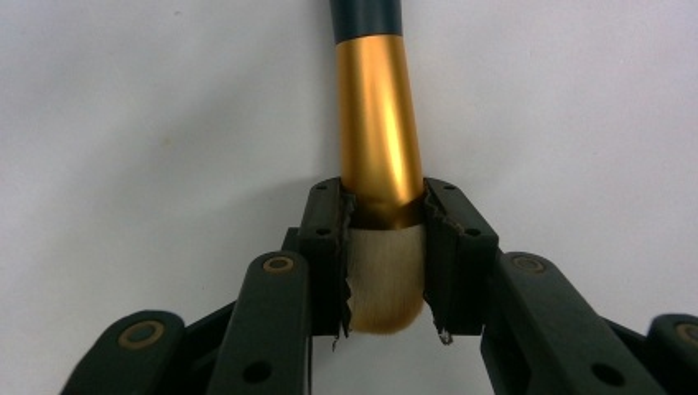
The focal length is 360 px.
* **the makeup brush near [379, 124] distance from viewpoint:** 7.2 cm
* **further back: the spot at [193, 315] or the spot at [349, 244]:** the spot at [193, 315]
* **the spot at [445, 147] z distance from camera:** 10.0 cm
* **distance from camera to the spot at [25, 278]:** 10.9 cm
